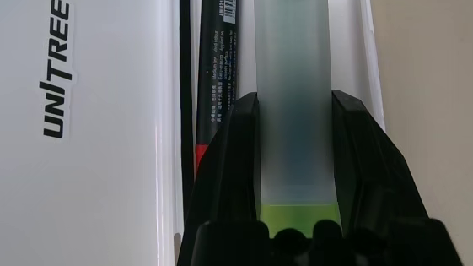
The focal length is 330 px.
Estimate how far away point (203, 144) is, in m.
0.143
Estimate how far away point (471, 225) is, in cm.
12.6
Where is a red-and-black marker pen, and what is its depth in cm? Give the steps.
Location: (217, 50)
Endpoints: (199, 58), (237, 59)
Apparent size = sqrt((237 - 199)^2 + (59 - 58)^2) = 38 px
True size ≈ 1.8 cm
Depth = focal length * true size / apparent size = 330 * 1.8 / 38 = 15.6 cm
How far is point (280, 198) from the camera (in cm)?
10.4
